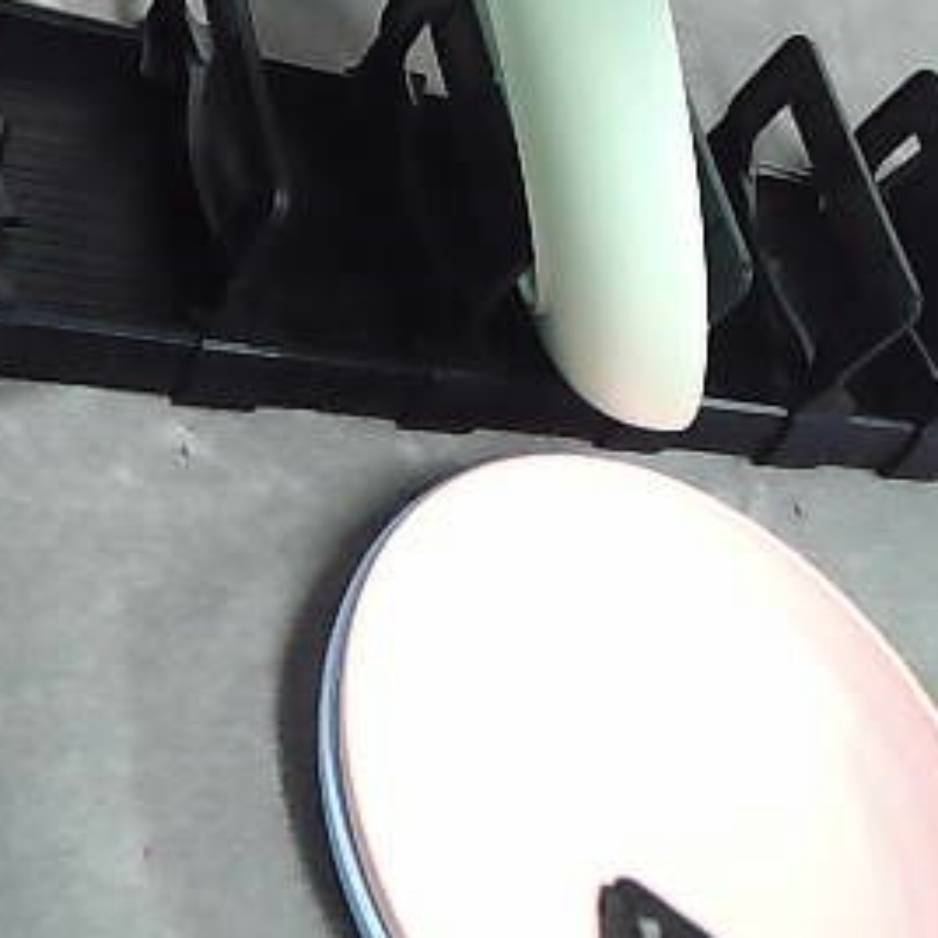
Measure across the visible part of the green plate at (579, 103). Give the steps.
Physical size ≈ 4.0 cm
Edges: (503, 85), (676, 41)
Size in pixels = √((676 − 503)² + (85 − 41)²) = 179 px
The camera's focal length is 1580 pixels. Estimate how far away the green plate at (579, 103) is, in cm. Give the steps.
Depth = focal length × physical size / size in pixels = 1580 × 4.0 / 179 = 35.3 cm
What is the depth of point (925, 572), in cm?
52.1
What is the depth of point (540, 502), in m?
0.431
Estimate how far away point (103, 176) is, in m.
0.431
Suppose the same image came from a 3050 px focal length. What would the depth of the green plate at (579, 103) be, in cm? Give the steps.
Depth = focal length × physical size / size in pixels = 3050 × 4.0 / 179 = 68.2 cm
